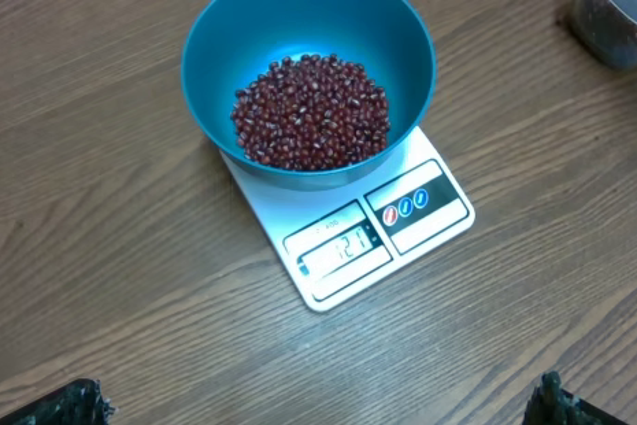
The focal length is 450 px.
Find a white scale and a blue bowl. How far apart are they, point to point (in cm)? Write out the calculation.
White scale: pixel (350, 232), depth ≈ 34.6 cm
Blue bowl: pixel (248, 33), depth ≈ 34.2 cm
Offset across the image ≈ 17.2 cm
Depth offset = 34.6 - 34.2 = 0.4 cm
Total distance = √(offset across the image² + depth offset²) = √(17.2² + 0.4²) = 17.2 cm
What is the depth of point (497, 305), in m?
0.348
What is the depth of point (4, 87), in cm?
40.9
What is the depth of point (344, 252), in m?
0.342
